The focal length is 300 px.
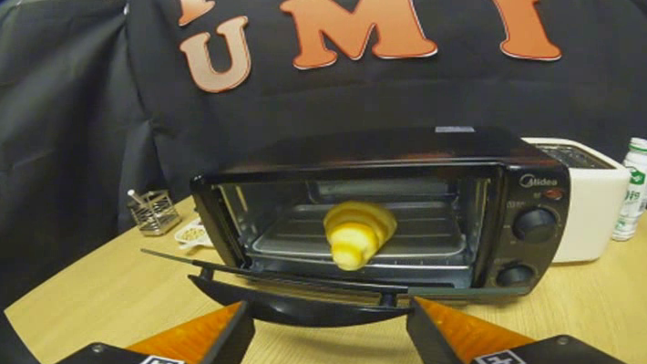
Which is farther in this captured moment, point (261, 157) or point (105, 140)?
point (105, 140)

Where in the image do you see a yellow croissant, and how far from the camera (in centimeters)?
(357,233), 27.5 centimeters

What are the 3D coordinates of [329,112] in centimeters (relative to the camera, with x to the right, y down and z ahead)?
(1.6, -22.8, 83.5)

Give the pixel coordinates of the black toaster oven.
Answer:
[528, 179]

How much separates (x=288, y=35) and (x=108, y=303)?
0.851 metres

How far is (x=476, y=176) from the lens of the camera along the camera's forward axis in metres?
0.200

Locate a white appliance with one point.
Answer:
(590,202)

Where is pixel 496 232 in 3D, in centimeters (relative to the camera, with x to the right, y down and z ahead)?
(13.6, 4.3, 20.4)

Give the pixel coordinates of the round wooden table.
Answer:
(84, 302)

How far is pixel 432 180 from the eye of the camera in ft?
0.700

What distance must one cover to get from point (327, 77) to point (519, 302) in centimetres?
75.1

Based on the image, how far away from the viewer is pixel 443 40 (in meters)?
0.635

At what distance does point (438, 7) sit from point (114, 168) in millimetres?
1198

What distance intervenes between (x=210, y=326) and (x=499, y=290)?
0.800ft

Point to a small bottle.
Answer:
(636,189)

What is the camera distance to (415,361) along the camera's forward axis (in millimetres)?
212

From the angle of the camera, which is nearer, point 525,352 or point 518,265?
point 525,352

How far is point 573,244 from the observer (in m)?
0.264

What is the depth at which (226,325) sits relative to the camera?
112 millimetres

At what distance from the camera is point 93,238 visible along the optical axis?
83.4 centimetres

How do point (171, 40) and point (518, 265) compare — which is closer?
point (518, 265)

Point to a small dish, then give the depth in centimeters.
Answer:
[190,233], 58.7 centimeters

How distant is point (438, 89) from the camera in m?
0.701
